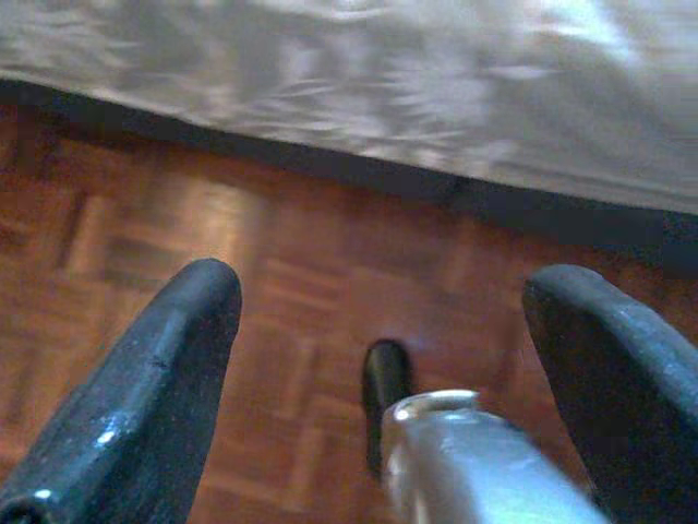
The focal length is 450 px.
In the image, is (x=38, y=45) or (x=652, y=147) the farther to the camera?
(x=38, y=45)

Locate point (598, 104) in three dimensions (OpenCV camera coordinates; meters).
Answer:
(0.155, -0.100, 0.283)

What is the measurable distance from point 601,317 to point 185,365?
0.068 m

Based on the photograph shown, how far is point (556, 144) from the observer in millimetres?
332

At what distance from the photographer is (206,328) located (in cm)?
7.8

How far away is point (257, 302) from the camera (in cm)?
69.0

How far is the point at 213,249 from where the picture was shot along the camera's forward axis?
2.304 feet

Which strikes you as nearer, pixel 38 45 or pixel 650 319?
pixel 650 319

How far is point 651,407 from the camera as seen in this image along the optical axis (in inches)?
2.50

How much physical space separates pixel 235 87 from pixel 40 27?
161 mm

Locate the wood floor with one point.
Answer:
(165,263)

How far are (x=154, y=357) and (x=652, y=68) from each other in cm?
30.8

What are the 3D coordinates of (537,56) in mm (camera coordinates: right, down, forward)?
(110, -124, 269)

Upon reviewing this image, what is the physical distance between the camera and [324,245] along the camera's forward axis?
69.2cm

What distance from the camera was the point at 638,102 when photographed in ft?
0.899

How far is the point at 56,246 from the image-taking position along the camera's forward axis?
716 millimetres

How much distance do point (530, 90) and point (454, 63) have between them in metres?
0.052

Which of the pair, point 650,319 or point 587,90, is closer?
point 650,319
